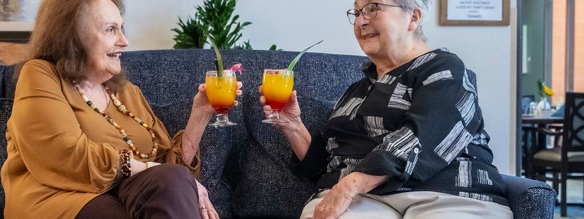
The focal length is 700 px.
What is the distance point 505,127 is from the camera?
326cm

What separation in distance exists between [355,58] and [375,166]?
0.86 metres

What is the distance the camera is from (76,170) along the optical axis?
1.69 meters

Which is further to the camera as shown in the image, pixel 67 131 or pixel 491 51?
pixel 491 51

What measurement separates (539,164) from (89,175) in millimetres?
4223

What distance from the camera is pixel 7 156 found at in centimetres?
206

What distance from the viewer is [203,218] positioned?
184 centimetres

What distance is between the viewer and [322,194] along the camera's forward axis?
2.02m

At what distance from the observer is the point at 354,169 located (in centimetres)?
188

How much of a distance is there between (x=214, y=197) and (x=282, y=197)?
22cm

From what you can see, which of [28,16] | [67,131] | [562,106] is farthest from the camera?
[562,106]

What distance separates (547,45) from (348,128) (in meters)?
8.34

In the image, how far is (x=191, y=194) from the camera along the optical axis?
5.34 feet

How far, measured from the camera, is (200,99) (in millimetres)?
2007

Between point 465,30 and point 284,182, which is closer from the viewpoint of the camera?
point 284,182

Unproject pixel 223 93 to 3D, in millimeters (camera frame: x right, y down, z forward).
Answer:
(-190, -44, 1935)

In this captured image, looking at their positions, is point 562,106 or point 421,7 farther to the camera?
point 562,106

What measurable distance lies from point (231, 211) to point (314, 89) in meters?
0.51

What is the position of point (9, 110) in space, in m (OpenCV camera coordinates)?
(-0.88, 0.00, 2.13)

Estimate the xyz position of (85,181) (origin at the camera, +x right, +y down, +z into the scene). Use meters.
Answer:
(-0.52, 0.18, 1.73)

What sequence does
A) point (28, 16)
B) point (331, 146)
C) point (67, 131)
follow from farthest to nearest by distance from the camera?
point (28, 16), point (331, 146), point (67, 131)

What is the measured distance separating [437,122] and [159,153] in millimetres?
795

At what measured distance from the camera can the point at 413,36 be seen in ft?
7.03
